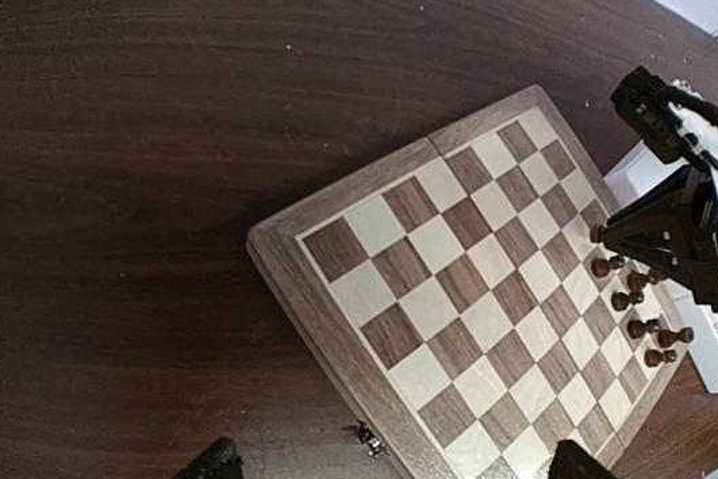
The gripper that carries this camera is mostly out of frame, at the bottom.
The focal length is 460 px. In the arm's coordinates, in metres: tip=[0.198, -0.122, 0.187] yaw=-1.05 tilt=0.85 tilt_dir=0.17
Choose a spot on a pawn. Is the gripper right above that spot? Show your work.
Pawn: pixel (655, 359)
Where the gripper would land: (289, 418)
Error right in the image ≈ 0.285 m
Error up in the image ≈ 0.031 m
Image right, in the arm's axes = (cos(yaw), sin(yaw)) = (cos(-1.05), sin(-1.05)) = (0.498, -0.867)
Image up, in the arm's axes = (-sin(yaw), cos(yaw)) = (0.867, 0.498)
Move = error right * image right + error up * image up = 0.285 * (0.498, -0.867) + 0.031 * (0.867, 0.498) = (0.169, -0.232) m
Target = tip + move = (0.198, -0.122) + (0.169, -0.232) = (0.367, -0.354) m
Length of the move = sqrt(0.169^2 + (-0.232)^2) = 0.287 m
Lined up (within 0.02 m)? 0.287 >= 0.02, so no
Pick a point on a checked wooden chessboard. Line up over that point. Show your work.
Checked wooden chessboard: pixel (432, 278)
Where the gripper would land: (289, 418)
Error right in the image ≈ 0.082 m
Error up in the image ≈ 0.089 m
Image right, in the arm's axes = (cos(yaw), sin(yaw)) = (cos(-1.05), sin(-1.05)) = (0.498, -0.867)
Image up, in the arm's axes = (-sin(yaw), cos(yaw)) = (0.867, 0.498)
Move = error right * image right + error up * image up = 0.082 * (0.498, -0.867) + 0.089 * (0.867, 0.498) = (0.118, -0.027) m
Target = tip + move = (0.198, -0.122) + (0.118, -0.027) = (0.316, -0.149) m
Length of the move = sqrt(0.118^2 + (-0.027)^2) = 0.121 m
Lined up to begin with (within 0.02 m)? 0.121 >= 0.02, so no
